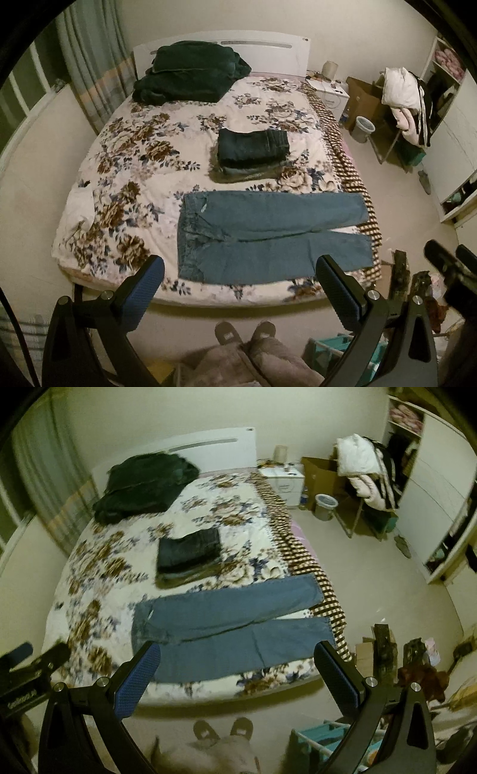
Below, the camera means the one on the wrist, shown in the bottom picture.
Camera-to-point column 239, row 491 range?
~1.30m
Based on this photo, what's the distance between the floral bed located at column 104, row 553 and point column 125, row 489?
~0.59m
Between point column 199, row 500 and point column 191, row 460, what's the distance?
~0.67m
